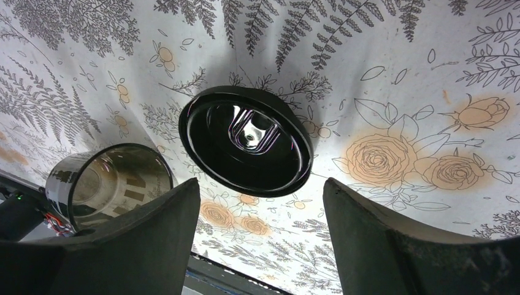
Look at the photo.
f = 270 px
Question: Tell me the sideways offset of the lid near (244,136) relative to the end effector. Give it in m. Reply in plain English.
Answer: Best guess: 0.011 m left.

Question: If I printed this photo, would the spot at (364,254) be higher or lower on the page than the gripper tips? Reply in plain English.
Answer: The spot at (364,254) is lower in the photo.

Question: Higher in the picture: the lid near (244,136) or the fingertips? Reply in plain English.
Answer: In the picture, the lid near (244,136) appears higher than the fingertips.

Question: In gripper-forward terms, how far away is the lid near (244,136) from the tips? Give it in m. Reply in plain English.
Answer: 0.041 m.

